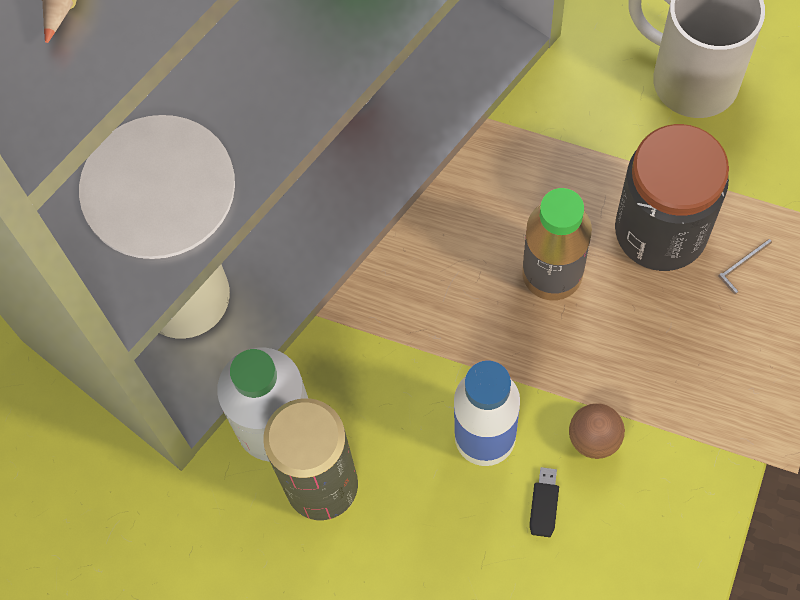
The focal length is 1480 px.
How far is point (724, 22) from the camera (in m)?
1.15
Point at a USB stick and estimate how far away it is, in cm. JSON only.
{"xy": [544, 504], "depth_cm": 105.9}
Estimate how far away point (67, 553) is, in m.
1.07
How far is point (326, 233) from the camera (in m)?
1.13
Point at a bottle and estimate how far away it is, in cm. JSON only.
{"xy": [486, 414], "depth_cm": 98.0}
